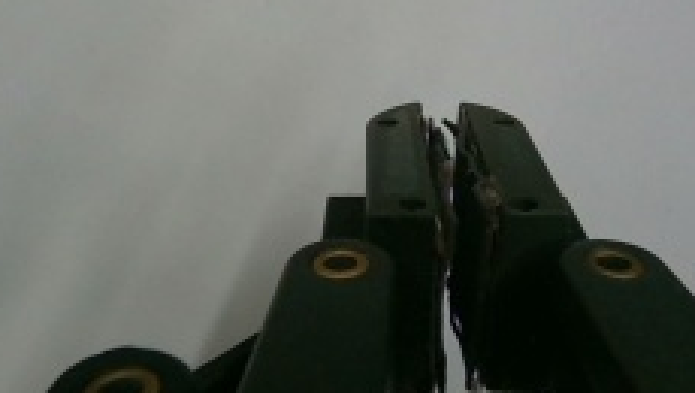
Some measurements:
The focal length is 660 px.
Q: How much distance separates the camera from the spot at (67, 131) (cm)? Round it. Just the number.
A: 15
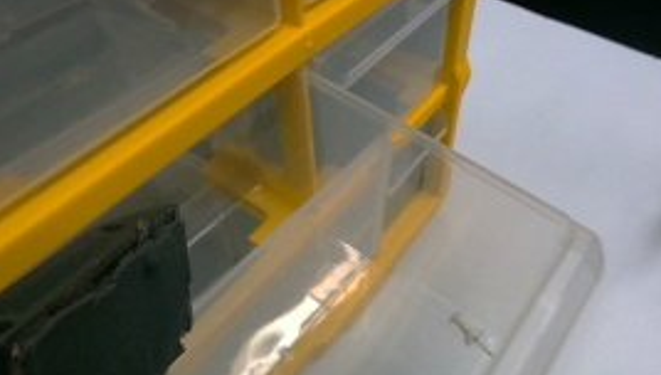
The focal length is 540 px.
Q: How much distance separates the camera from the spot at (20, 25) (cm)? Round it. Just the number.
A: 12
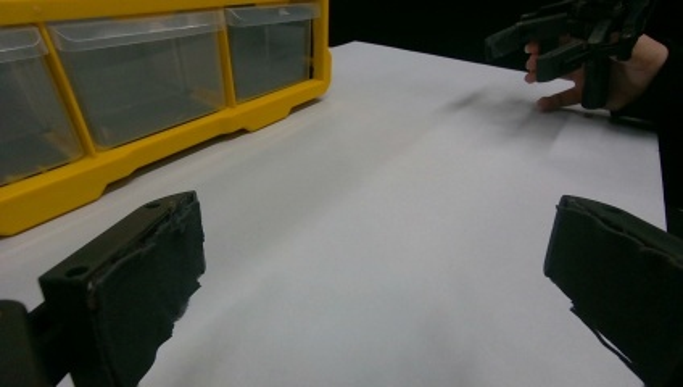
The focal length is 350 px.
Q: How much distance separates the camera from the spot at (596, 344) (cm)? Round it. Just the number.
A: 17
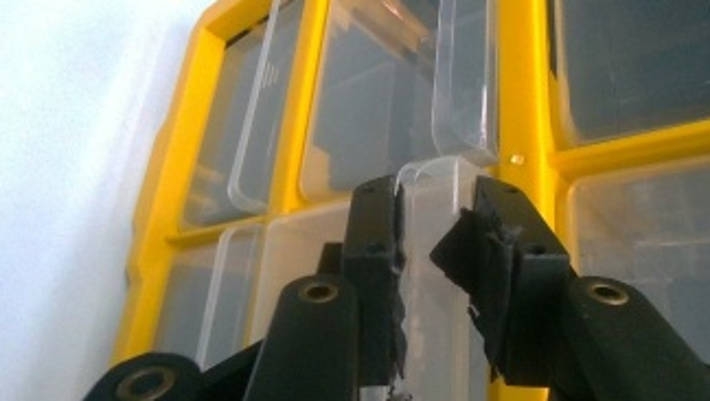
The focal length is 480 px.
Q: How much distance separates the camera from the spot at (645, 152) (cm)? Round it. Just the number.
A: 10
